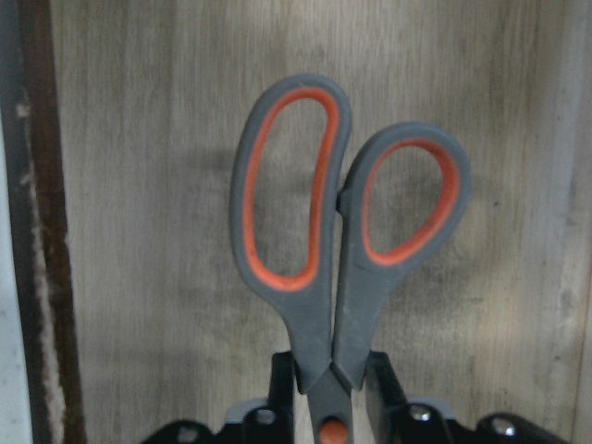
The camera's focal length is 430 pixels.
The spot at pixel (115, 213) has a depth from the camera of 201 mm.
The range from the camera to the spot at pixel (417, 64) is 177 mm.
In the depth comparison of the spot at pixel (28, 242) and the spot at pixel (114, 33), the closer one is the spot at pixel (28, 242).
The distance of the spot at pixel (265, 149) from the spot at pixel (114, 33) is about 86 mm.
The depth of the spot at pixel (511, 216) is 179 mm.
